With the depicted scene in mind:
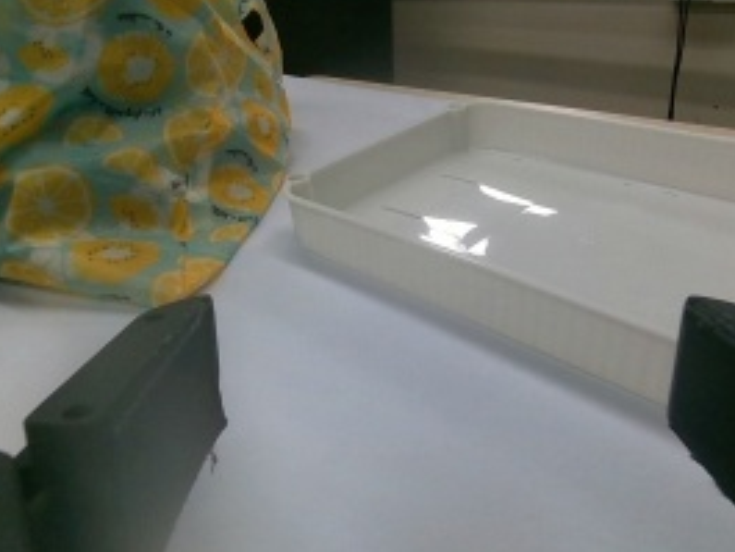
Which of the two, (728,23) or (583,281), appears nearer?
(583,281)

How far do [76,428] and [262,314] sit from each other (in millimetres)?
261

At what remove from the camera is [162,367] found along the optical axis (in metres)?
0.079

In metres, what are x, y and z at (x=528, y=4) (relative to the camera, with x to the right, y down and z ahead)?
(0.427, -0.719, 1.590)

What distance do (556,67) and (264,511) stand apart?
165.5 centimetres

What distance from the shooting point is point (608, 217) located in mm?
365

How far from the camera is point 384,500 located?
21.3 centimetres

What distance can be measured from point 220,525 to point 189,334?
5.91 inches

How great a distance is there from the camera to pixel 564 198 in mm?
394

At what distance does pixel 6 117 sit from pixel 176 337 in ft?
1.085

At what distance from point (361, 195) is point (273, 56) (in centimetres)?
15.5

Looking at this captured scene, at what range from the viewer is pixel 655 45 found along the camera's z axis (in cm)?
144.3

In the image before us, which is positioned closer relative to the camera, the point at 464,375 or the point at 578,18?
the point at 464,375

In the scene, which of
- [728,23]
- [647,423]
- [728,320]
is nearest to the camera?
[728,320]

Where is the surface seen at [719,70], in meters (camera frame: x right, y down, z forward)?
(0.829, -0.483, 1.390)

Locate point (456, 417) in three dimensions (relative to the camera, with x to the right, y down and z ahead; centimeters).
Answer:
(3.6, 5.7, 24.2)

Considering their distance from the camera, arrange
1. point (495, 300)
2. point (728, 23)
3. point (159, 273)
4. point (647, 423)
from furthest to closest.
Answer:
point (728, 23) → point (159, 273) → point (495, 300) → point (647, 423)

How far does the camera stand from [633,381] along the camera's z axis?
240 millimetres

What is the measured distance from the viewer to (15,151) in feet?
1.160

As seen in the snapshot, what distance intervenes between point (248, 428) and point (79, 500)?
0.631 feet

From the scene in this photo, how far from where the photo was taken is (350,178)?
405 millimetres

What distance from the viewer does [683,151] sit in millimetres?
385

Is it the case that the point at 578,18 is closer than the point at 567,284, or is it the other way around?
the point at 567,284
